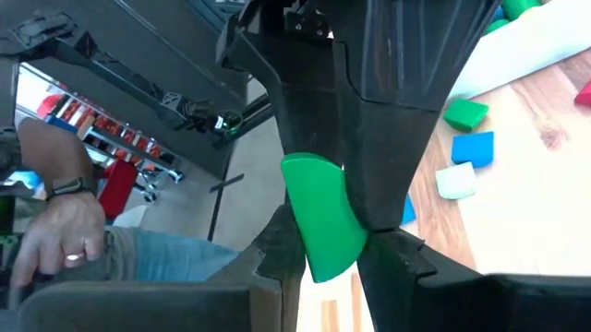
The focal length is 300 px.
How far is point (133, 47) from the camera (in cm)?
196.5
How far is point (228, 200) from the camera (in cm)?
227.4
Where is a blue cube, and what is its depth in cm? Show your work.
Position in the image: (473, 147)
Edge pixels: (472, 134), (472, 165)
Span in the image = 165 − 134 = 31 px
Actual span ≈ 3.4 cm
Distance from the camera = focal length × actual span / span in the image = 300 × 3.4 / 31 = 32.9 cm
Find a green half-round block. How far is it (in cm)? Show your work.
Position in the image: (333, 231)
Edge pixels: (310, 153), (344, 270)
Span in the image = √((344 − 310)² + (270 − 153)²) = 122 px
Actual span ≈ 3.7 cm
Distance from the camera = focal length × actual span / span in the image = 300 × 3.7 / 122 = 9.1 cm
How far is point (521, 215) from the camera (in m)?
0.267
